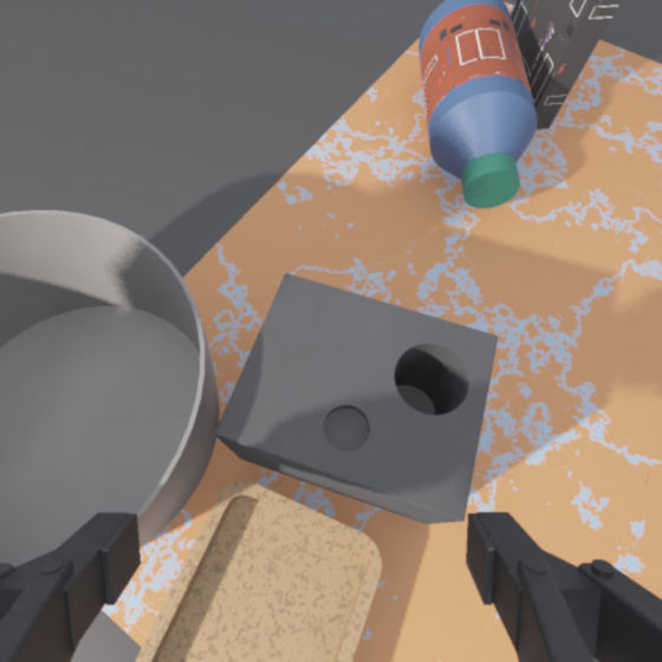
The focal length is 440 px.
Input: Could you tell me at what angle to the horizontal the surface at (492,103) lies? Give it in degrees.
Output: 34 deg
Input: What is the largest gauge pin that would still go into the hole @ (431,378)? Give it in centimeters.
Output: 3cm
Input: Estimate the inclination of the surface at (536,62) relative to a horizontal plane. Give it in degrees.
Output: 90 deg
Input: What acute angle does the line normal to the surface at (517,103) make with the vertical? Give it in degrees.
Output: 39 deg
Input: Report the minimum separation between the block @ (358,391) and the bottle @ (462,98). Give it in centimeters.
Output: 10cm
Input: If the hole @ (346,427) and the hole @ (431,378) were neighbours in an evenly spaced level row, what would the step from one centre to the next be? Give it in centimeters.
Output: 4cm
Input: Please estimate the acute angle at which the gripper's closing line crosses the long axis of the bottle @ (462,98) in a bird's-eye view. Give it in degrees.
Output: 89 deg
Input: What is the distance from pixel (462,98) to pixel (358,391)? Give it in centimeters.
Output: 18cm
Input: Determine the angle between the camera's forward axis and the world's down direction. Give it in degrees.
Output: 25 deg
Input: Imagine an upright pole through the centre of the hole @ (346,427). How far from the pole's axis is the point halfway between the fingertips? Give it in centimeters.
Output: 4cm
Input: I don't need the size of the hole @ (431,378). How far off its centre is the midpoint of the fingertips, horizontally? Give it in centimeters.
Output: 7cm
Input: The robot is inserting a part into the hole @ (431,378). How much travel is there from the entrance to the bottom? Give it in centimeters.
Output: 5cm
